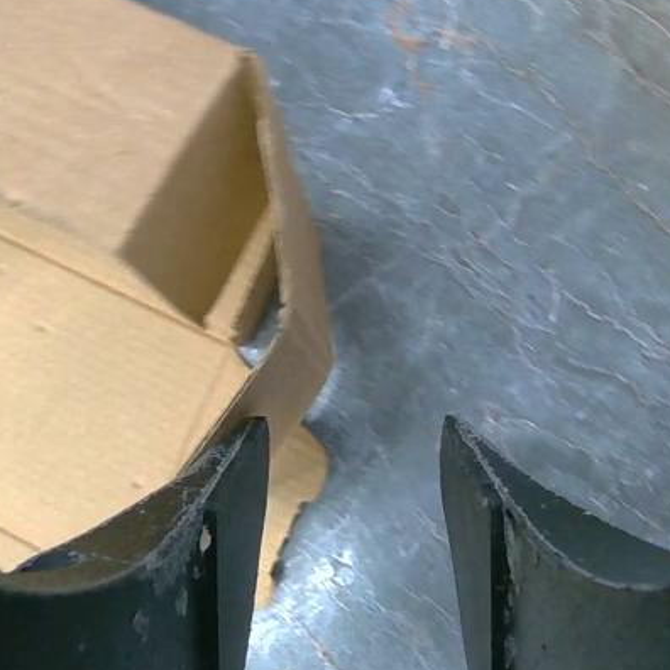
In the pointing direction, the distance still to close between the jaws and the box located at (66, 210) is 2.0 cm.
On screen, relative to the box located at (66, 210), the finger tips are lower.
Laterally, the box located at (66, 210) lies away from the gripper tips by 5.4 cm to the left.
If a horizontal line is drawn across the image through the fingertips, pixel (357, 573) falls below it.
